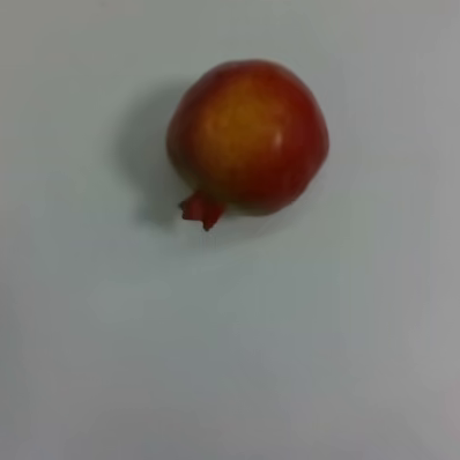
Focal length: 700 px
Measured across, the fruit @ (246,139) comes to 8 centimetres.
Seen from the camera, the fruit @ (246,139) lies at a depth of 31 centimetres.
